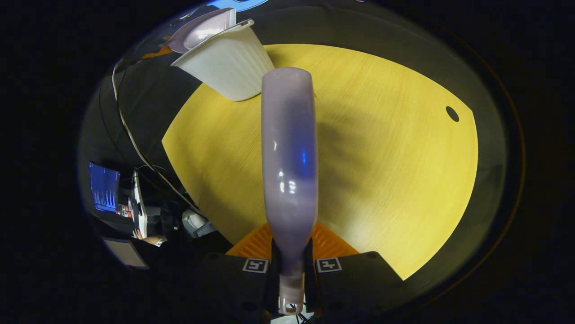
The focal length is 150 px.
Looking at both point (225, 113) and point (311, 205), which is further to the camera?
point (225, 113)

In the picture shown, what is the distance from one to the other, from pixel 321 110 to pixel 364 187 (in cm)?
14.9

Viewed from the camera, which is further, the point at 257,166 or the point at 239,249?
the point at 257,166

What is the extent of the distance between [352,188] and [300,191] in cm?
13.1

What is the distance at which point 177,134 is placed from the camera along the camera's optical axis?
325 millimetres

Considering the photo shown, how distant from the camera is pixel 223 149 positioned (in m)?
0.262

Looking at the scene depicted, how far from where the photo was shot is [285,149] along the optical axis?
8.3 cm

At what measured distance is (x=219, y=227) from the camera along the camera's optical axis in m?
0.245

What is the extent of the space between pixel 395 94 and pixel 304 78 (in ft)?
0.727

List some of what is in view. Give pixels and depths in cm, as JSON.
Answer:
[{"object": "broom", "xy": [289, 157], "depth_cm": 8.4}]

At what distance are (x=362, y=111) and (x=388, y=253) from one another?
0.268 metres

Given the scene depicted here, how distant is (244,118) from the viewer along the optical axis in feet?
0.849

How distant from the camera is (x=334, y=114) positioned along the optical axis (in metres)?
0.205

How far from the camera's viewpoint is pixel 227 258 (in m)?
0.063

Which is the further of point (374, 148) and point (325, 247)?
point (374, 148)

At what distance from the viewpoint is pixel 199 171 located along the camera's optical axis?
0.276 metres

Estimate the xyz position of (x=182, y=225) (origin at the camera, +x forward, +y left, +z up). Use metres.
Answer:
(0.594, 0.610, -0.393)

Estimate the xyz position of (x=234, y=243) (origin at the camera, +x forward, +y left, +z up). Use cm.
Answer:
(23.2, 10.7, -17.4)
